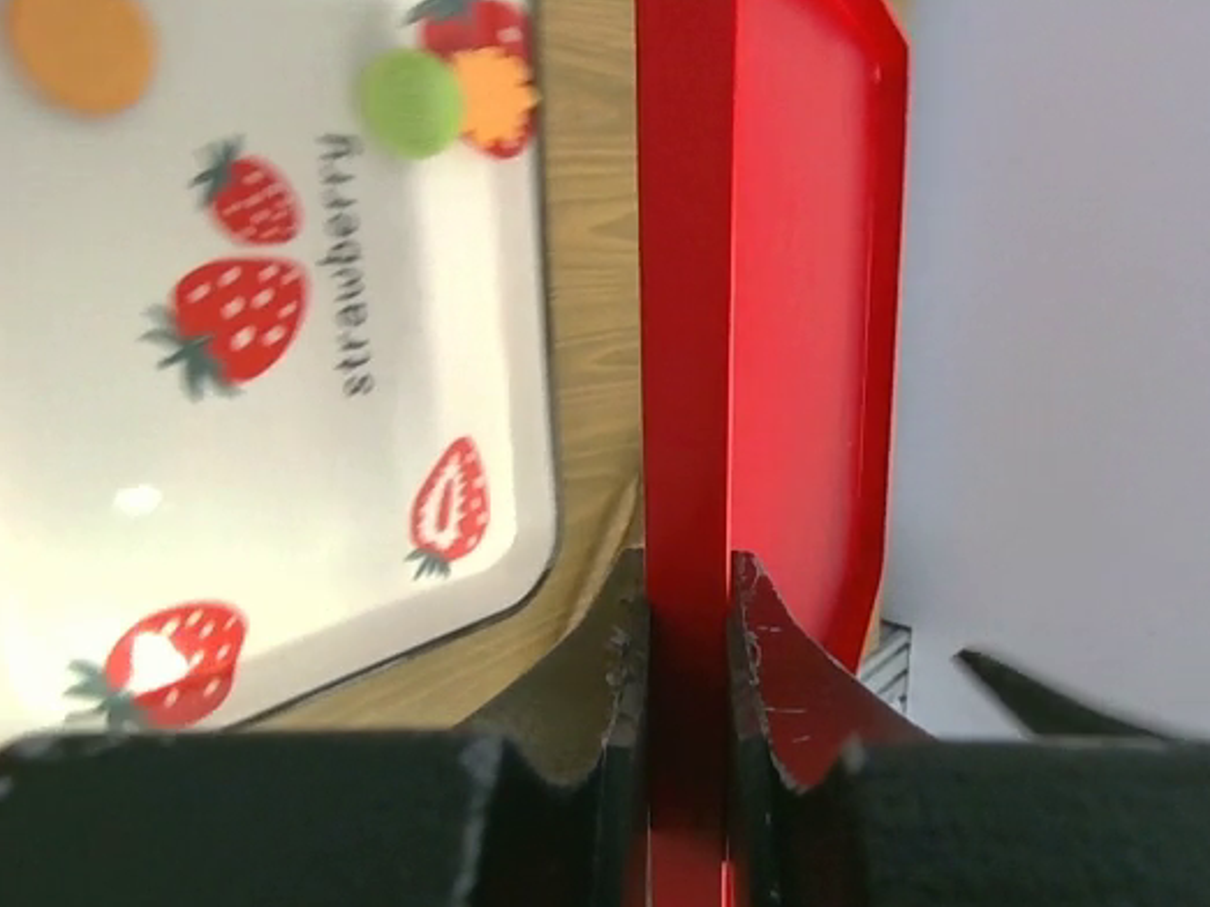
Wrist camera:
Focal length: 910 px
The orange scalloped cookie at pixel 500,98 and the tray at pixel 202,533: distance?

About 22.7 centimeters, straight-line.

Is the green cookie at pixel 408,86's width under 1.8 centimeters? Answer yes or no.

no

Depth estimate for the tray at pixel 202,533, please.

I'd estimate 34.5 centimeters.

the depth at the orange scalloped cookie at pixel 500,98?

The orange scalloped cookie at pixel 500,98 sits about 41.4 centimeters away.

